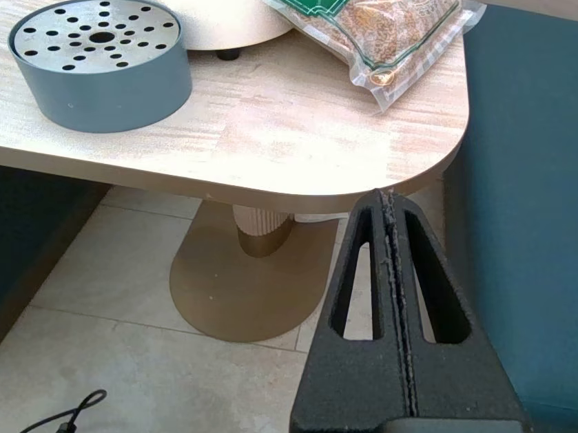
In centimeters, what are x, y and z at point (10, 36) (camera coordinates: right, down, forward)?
(-19.3, -12.7, 33.5)

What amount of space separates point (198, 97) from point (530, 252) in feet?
1.759

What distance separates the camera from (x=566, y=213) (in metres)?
0.676

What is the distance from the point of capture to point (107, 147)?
32.8 cm

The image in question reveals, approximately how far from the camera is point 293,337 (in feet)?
3.164

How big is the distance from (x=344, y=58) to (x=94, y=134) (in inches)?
7.91

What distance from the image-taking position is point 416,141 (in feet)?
1.079

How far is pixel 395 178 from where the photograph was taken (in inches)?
11.93

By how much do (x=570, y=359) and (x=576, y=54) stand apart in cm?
82.4

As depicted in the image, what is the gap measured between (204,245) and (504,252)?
732 millimetres

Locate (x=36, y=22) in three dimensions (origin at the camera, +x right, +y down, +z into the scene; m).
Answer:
(-0.183, -0.143, 0.349)

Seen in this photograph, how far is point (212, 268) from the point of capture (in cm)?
109.1

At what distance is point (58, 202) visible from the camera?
104.5 cm

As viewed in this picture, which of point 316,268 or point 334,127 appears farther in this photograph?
point 316,268

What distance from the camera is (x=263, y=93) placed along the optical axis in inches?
14.58

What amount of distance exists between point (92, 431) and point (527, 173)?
935mm

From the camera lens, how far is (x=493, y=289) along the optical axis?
0.605 meters

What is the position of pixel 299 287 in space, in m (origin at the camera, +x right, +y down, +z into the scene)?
(0.028, 0.166, 1.038)

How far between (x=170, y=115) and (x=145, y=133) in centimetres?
2.6

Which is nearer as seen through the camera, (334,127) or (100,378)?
(334,127)

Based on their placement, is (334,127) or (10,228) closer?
(334,127)
